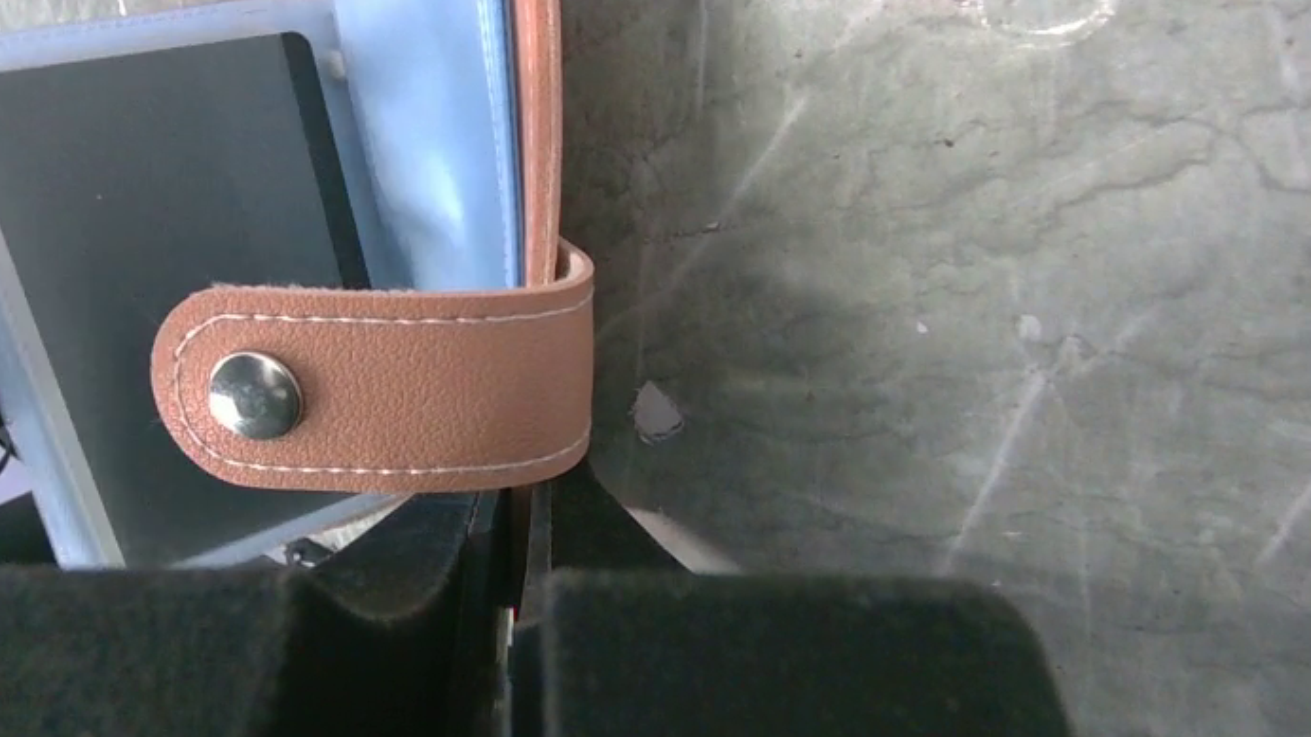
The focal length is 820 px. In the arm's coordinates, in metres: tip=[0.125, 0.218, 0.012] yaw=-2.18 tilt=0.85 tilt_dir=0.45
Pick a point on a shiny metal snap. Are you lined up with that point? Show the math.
Shiny metal snap: at (254, 393)
Spot straight below the gripper: (553, 414)
Error right in the image ≈ 0.020 m, after correcting for the viewing angle (in raw pixels, the point is left of the landing spot)
Error up in the image ≈ 0.042 m
Image right, in the arm's axes = (cos(yaw), sin(yaw)) = (cos(-2.18), sin(-2.18)) = (-0.572, -0.820)
Image up, in the arm's axes = (-sin(yaw), cos(yaw)) = (0.820, -0.572)
Move = error right * image right + error up * image up = 0.020 * (-0.572, -0.820) + 0.042 * (0.820, -0.572) = (0.023, -0.040) m
New position = tip + move = (0.125, 0.218) + (0.023, -0.040) = (0.148, 0.178) m
Distance to move = sqrt(0.023^2 + (-0.040)^2) = 0.046 m
Lined up (within 0.02 m)? 0.046 >= 0.02, so no
